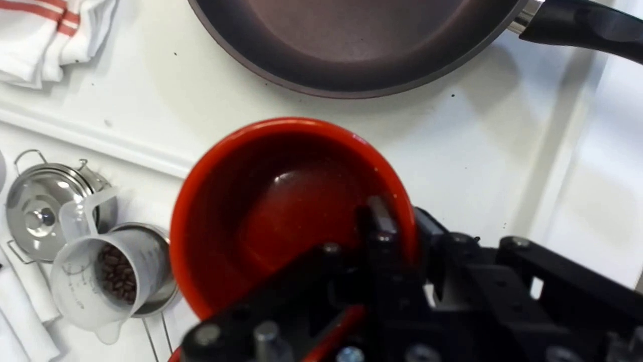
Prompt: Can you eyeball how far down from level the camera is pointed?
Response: ~82 deg.

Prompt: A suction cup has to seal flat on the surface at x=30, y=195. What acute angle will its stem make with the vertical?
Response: ~6 deg.

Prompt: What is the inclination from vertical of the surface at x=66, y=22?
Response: ~86 deg.

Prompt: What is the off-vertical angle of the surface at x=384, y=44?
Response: ~88 deg.

